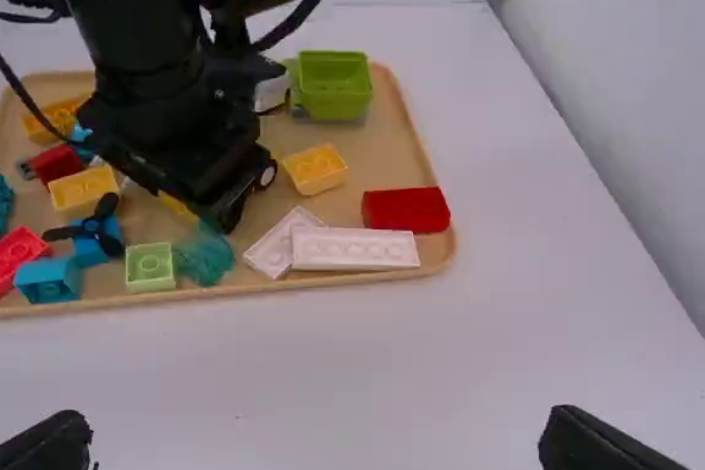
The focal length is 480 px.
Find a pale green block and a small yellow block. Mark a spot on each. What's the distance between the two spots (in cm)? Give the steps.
Pale green block: pixel (149, 267), depth ≈ 33.9 cm
Small yellow block: pixel (315, 169), depth ≈ 39.8 cm
Difference across the image ≈ 14.3 cm
Depth difference = 39.8 - 33.9 = 5.9 cm
Distance = √(difference across the image² + depth difference²) = √(14.3² + 5.9²) = 15.5 cm
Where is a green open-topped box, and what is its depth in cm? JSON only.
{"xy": [335, 87], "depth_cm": 46.2}
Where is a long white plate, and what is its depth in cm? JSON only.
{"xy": [356, 249], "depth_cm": 36.0}
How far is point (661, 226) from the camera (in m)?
0.413
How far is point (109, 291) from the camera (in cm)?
34.3
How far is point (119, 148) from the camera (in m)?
0.306
